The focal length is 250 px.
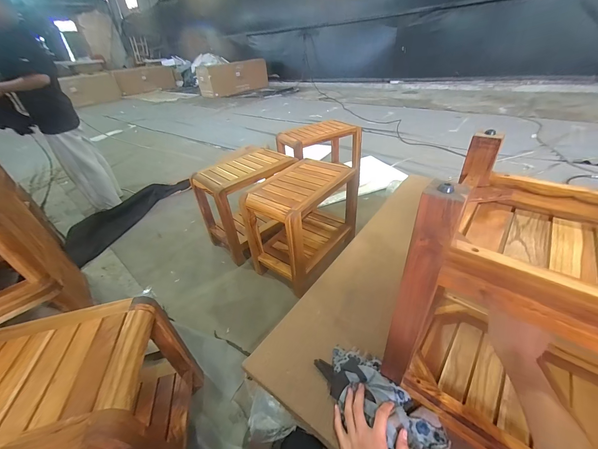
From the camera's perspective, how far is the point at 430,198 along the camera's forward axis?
293 millimetres

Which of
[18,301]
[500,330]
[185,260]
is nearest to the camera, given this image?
[500,330]

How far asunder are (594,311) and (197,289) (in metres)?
1.349

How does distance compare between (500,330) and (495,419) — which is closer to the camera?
(500,330)

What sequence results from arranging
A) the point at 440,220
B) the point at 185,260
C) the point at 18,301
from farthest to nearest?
the point at 185,260 → the point at 18,301 → the point at 440,220

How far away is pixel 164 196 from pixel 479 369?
222.9cm

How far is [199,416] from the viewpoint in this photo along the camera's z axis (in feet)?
2.686

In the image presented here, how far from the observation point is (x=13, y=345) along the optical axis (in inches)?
22.81

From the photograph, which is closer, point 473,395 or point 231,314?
point 473,395

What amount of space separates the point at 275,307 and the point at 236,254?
15.85 inches

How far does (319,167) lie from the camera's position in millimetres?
1214

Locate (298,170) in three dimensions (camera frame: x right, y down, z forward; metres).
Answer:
(-0.003, -0.264, 1.223)

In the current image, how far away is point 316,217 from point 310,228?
0.462ft

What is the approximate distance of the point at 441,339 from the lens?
1.971ft

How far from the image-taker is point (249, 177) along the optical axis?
4.023 ft

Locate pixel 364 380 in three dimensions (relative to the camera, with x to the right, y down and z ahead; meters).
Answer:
(0.130, 0.312, 0.506)

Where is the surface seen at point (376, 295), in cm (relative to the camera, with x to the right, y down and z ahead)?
(22.2, 20.4, 72.8)

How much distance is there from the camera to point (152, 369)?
33.45 inches

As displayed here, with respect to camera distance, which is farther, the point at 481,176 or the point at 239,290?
the point at 239,290

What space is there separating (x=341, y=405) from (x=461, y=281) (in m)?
0.351

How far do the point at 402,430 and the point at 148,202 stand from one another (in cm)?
222.8

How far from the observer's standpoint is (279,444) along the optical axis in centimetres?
64.4

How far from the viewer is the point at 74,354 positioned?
0.546 metres
